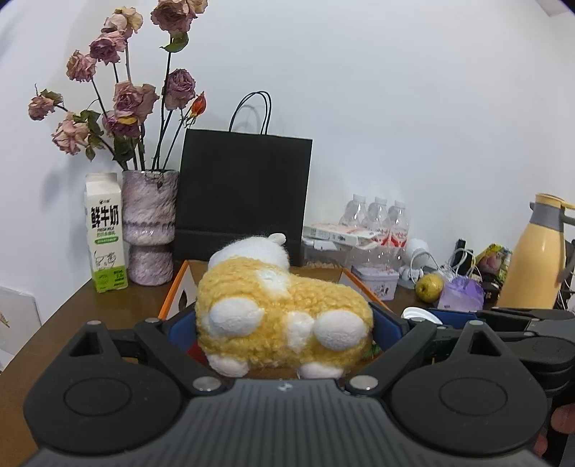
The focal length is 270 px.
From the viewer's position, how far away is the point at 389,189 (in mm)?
673

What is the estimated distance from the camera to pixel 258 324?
0.11 meters

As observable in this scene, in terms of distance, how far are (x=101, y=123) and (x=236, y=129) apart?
1.038ft

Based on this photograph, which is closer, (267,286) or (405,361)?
(405,361)

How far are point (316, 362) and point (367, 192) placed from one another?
0.61 meters

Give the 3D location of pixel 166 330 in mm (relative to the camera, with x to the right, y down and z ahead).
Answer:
(-50, 38, 100)

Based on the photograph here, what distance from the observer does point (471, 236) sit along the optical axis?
0.76 meters

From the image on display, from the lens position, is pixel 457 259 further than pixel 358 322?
Yes

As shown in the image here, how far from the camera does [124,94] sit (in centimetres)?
32.3

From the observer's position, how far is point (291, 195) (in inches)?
20.33

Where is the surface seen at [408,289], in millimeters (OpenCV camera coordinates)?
(331, 135, 663)

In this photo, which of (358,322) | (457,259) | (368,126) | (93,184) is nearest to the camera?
(358,322)

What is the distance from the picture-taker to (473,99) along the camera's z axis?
639mm

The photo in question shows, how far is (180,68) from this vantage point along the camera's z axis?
51.2cm

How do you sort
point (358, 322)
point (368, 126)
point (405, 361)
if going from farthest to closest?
point (368, 126) > point (358, 322) > point (405, 361)

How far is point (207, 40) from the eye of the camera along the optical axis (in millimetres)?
503

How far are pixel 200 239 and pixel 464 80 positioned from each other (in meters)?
0.93

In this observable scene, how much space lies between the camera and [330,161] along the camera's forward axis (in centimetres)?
63.0

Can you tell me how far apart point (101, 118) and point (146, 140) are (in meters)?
0.14

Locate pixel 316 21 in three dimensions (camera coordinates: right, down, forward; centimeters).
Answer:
(8.0, -57.2, 52.6)

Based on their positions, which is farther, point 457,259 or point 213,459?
point 457,259

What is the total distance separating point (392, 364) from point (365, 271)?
54.0cm

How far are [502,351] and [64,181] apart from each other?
827mm
